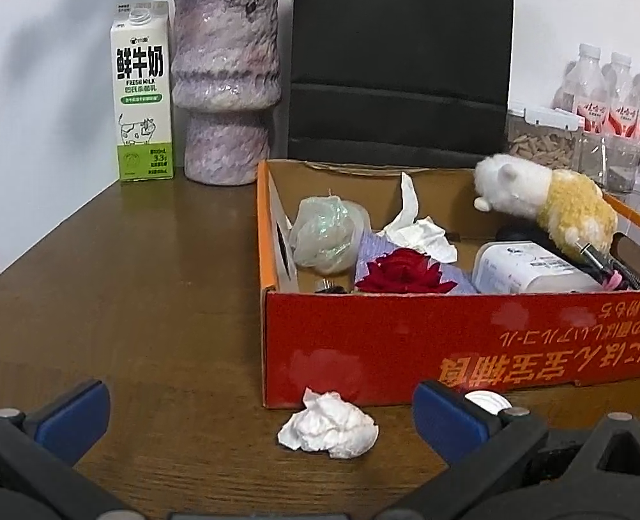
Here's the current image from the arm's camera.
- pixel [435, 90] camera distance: 20.3 inches
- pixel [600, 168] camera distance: 21.1 inches
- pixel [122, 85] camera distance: 20.8 inches
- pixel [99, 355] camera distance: 10.5 inches
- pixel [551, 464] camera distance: 3.4 inches
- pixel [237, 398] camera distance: 9.7 inches
